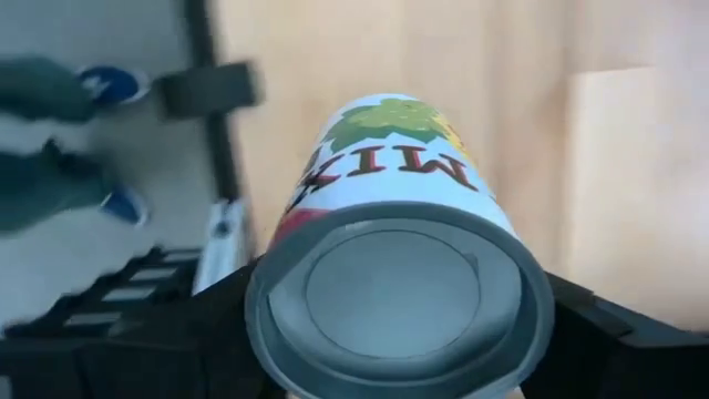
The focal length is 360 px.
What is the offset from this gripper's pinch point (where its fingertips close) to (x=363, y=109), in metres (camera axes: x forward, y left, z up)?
(0.013, 0.006, 0.050)

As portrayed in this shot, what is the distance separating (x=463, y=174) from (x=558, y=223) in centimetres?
16.4

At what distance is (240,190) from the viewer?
8.84 inches

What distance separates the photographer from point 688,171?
20.0cm

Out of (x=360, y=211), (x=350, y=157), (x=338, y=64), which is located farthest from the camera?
(x=338, y=64)

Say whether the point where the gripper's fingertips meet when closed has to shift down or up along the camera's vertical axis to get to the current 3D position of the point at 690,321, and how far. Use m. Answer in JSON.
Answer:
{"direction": "down", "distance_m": 0.056}

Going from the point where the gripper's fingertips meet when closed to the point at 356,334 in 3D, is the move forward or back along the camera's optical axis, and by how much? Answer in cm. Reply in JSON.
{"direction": "back", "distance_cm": 2.1}

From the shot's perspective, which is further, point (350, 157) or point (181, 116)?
point (181, 116)

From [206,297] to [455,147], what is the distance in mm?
76

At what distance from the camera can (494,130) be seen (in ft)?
0.67

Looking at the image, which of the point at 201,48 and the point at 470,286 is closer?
the point at 470,286

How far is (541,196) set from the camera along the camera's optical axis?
21.0cm

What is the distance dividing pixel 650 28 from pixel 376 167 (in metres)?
0.20

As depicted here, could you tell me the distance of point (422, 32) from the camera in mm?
193

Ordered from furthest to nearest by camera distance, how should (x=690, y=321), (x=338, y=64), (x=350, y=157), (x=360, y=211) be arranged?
(x=690, y=321), (x=338, y=64), (x=350, y=157), (x=360, y=211)

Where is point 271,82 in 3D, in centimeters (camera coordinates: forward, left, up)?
(20.6, 4.5, 6.9)

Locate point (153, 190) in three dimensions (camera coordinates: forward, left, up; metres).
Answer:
(0.955, 0.525, 0.032)

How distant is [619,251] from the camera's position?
0.21m

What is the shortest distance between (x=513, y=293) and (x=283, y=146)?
0.16m

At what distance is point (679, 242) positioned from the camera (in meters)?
0.21

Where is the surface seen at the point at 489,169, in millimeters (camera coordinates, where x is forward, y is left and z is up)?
(209, -80, 19)

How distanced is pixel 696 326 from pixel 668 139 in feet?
0.40

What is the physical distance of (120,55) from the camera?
86.4 centimetres

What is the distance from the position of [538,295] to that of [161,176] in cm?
102.8

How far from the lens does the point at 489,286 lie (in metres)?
0.08

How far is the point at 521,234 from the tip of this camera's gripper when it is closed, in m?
0.14

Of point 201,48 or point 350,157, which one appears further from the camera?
point 201,48
